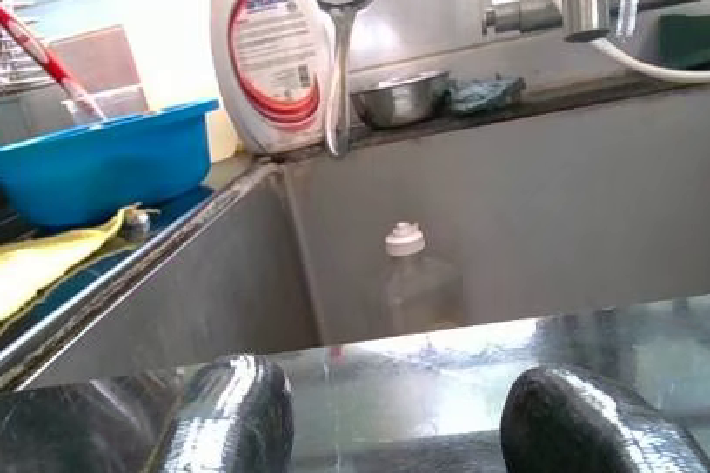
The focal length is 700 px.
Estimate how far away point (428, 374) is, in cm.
15.9
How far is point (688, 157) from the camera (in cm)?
53.8
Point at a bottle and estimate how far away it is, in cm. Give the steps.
Pixel: (272, 44)
Opposite edges: (212, 47), (328, 38)
Size in the image = √((328 - 212)² + (47 - 38)²) = 116 px
Physical size ≈ 9.1 cm
Depth = focal length × physical size / size in the image = 700 × 9.1 / 116 = 54.9 cm
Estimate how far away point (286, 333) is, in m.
0.533
